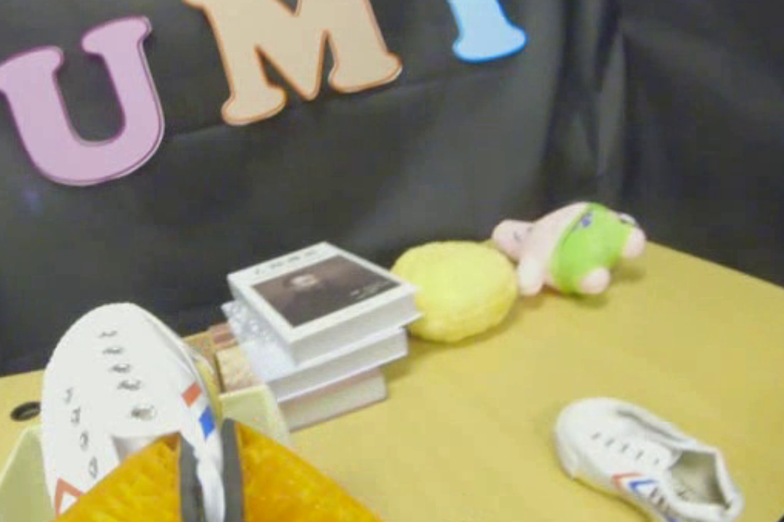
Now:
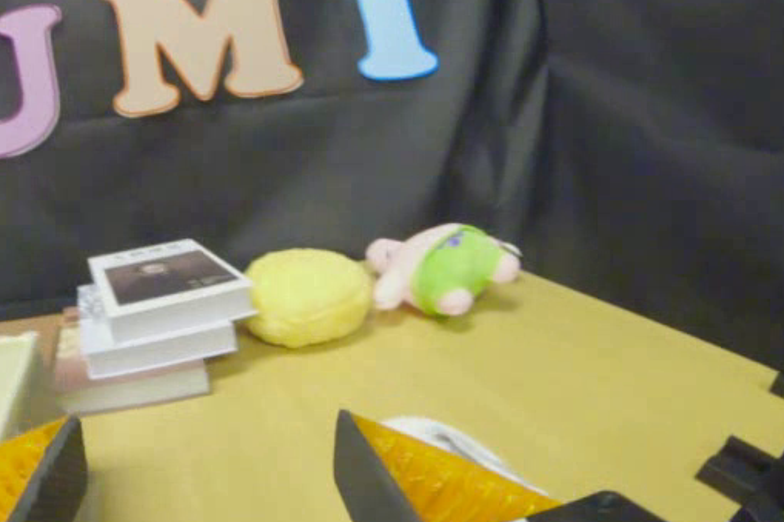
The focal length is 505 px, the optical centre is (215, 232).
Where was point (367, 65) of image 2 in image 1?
[461, 47]
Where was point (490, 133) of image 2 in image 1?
[582, 104]
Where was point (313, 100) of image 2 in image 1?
[413, 88]
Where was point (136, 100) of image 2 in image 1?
[243, 107]
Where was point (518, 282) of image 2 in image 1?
[644, 254]
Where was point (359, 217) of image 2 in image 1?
[475, 201]
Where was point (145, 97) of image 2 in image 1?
[252, 103]
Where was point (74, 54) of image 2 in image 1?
[170, 65]
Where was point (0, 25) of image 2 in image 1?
[87, 42]
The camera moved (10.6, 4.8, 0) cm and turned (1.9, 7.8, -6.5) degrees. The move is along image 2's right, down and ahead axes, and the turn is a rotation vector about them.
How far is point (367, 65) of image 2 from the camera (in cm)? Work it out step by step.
In image 1: (461, 47)
Lens distortion: too large to triangulate
Estimated depth ~ 98.7 cm
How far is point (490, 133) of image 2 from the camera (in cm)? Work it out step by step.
In image 1: (582, 104)
Lens distortion: too large to triangulate
Estimated depth ~ 102.7 cm
